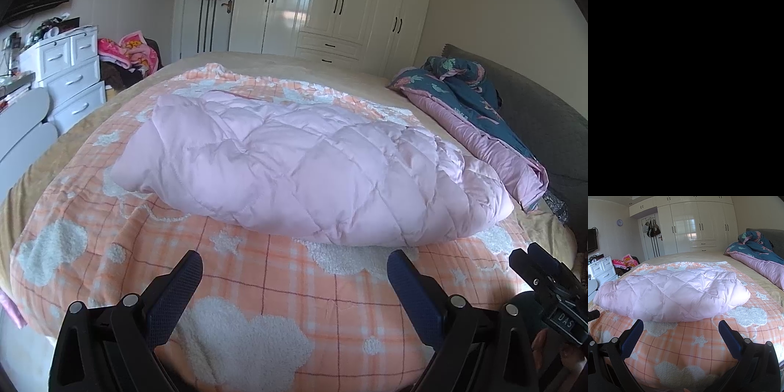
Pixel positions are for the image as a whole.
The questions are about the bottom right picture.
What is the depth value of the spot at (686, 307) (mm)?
222 mm.
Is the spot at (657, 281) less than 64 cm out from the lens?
Yes.
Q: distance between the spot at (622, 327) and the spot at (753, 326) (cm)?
41.4 cm.
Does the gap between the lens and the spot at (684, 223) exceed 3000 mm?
No.
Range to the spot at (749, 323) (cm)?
20.8 cm.
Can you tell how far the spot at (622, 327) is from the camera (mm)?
254 mm.
